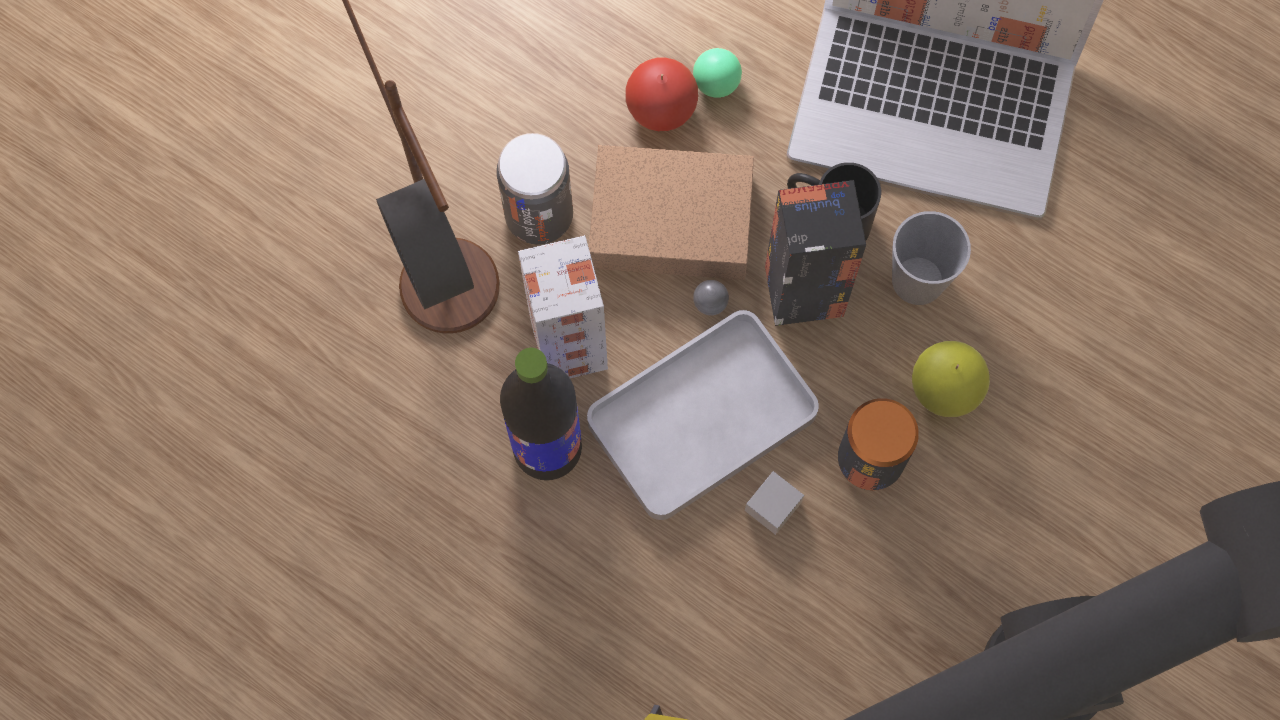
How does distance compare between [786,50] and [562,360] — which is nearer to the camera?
[562,360]

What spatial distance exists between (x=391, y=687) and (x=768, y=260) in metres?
0.618

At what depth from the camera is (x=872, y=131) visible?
208.6cm

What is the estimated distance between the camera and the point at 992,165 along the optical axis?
2.072 metres

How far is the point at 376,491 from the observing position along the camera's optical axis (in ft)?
6.455

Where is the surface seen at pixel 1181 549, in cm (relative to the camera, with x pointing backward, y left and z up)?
(-194.5, -58.4, -20.4)

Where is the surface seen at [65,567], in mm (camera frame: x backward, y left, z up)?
(-1943, 619, -224)

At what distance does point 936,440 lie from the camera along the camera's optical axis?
1984 mm

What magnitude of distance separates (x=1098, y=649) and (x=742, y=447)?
62.1 cm

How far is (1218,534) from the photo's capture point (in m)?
1.417

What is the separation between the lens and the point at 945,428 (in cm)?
198.8

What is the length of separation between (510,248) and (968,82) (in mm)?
568

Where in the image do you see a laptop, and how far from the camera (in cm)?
(944, 95), 209.8 cm

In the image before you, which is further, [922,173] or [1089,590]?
[922,173]

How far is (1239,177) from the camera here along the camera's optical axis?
2.079 m

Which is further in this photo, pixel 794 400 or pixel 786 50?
pixel 786 50

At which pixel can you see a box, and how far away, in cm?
(814, 252), 181.9 cm

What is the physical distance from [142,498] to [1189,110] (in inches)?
50.07

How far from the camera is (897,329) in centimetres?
202.4
